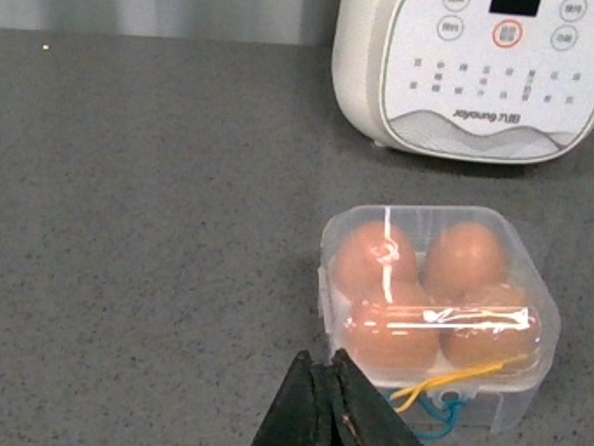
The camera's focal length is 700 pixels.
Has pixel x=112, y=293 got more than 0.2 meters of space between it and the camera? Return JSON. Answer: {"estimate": true}
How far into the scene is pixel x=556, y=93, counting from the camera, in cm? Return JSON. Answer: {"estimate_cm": 49}
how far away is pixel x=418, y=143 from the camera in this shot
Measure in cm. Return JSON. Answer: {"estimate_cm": 51}
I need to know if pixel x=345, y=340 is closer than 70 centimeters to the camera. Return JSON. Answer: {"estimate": true}
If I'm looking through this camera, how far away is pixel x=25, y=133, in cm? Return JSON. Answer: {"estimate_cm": 54}
